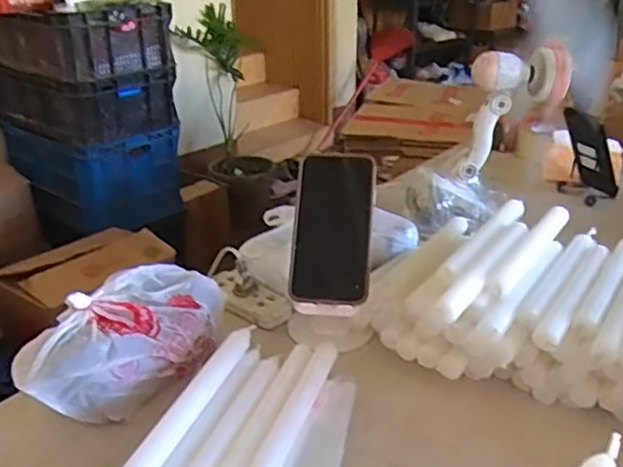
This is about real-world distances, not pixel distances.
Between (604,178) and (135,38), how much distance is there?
4.324ft

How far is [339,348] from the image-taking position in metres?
0.644

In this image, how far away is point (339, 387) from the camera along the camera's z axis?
0.597m

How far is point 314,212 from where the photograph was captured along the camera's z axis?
65.4 centimetres

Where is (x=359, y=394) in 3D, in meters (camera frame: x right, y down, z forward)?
(0.046, 0.151, 0.598)

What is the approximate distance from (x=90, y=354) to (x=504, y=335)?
1.178ft

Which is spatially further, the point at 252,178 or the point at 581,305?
the point at 252,178

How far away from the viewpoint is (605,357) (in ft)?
1.707

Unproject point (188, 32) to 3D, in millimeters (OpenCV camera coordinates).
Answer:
(-483, -794, 2534)

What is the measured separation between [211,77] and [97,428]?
2245mm

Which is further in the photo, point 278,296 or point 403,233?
point 403,233

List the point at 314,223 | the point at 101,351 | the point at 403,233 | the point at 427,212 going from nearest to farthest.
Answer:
the point at 101,351 < the point at 314,223 < the point at 403,233 < the point at 427,212

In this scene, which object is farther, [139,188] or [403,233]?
[139,188]

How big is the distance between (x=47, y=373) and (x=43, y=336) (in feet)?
0.132

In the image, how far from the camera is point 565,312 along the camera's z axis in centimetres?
55.6

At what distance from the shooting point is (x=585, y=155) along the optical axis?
3.383ft

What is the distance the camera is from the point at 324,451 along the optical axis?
1.737 ft

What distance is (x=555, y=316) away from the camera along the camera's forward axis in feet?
1.798

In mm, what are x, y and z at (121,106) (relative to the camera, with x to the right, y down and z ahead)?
(-533, -357, 1810)

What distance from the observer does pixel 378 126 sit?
170.4cm

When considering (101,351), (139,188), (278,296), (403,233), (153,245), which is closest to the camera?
(101,351)

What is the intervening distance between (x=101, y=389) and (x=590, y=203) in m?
0.807

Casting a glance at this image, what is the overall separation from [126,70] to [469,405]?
1515 mm
